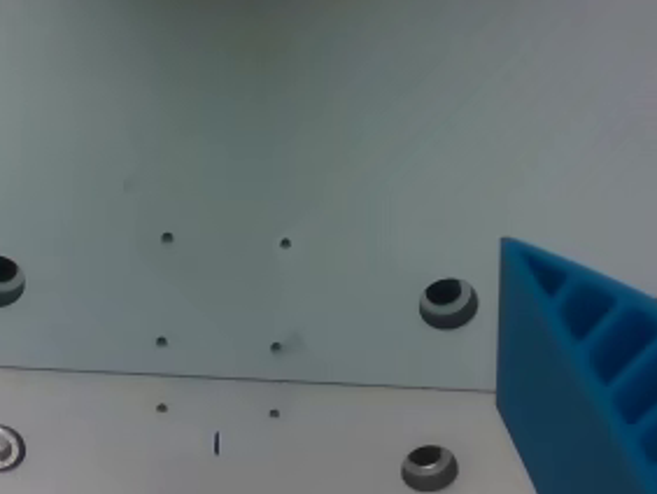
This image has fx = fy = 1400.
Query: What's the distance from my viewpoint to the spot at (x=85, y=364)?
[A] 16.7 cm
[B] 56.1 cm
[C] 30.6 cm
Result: B
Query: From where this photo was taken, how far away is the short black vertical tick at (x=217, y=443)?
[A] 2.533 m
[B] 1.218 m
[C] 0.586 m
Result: C
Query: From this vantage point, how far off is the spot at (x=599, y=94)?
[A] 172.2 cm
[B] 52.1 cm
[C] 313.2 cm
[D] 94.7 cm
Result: B
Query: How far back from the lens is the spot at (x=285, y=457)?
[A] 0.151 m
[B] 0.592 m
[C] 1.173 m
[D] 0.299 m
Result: B
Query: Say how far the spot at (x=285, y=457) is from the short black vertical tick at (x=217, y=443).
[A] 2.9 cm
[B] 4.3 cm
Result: A
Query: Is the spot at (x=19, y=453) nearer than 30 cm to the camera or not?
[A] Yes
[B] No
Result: B
